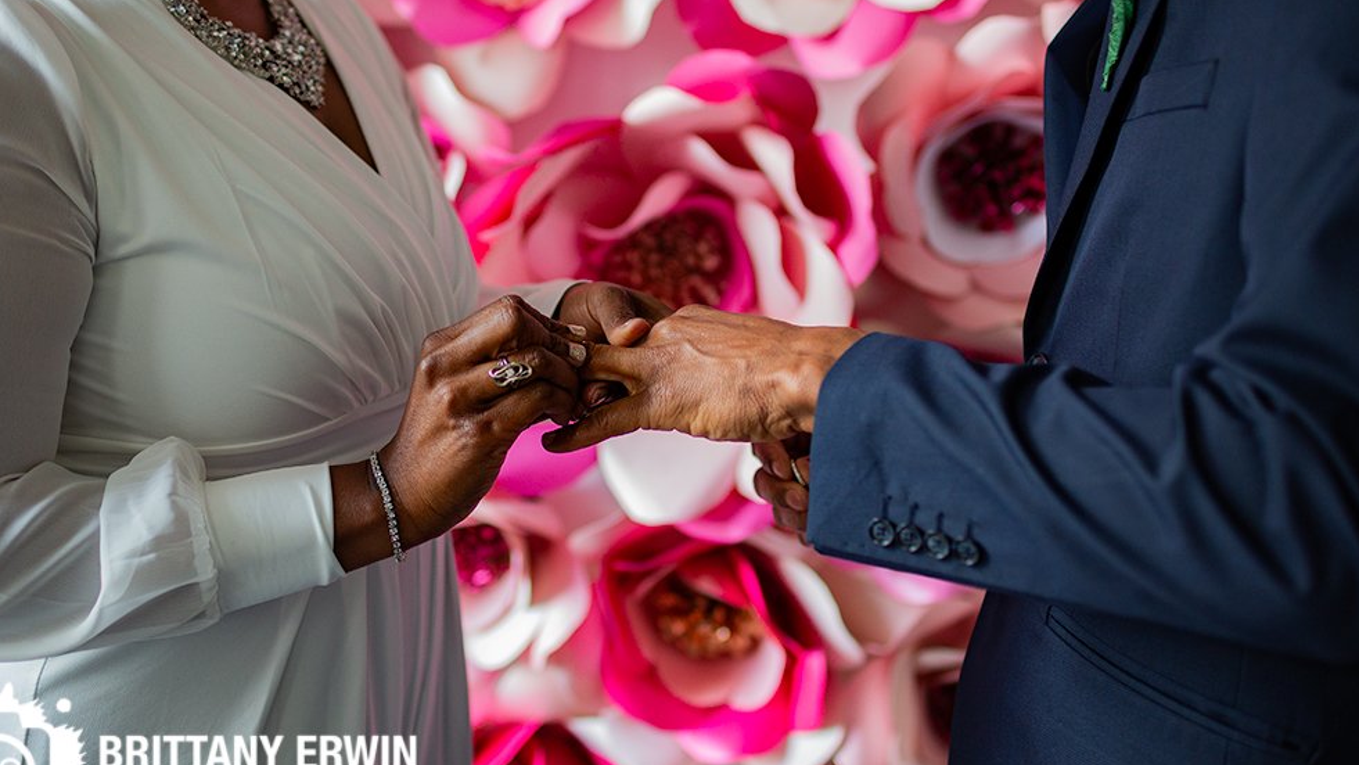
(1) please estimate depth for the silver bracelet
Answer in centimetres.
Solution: The camera is separated from the silver bracelet by 87.5 centimeters.
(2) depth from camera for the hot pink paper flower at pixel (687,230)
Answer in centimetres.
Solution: Measured from the camera, the hot pink paper flower at pixel (687,230) is 121.7 centimeters away.
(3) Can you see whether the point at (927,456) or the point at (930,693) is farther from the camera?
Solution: From the camera's viewpoint, the farther of the point at (927,456) and the point at (930,693) is the point at (930,693).
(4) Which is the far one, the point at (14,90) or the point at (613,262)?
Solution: Looking at the point at (14,90) and the point at (613,262), the one further back is the point at (613,262).
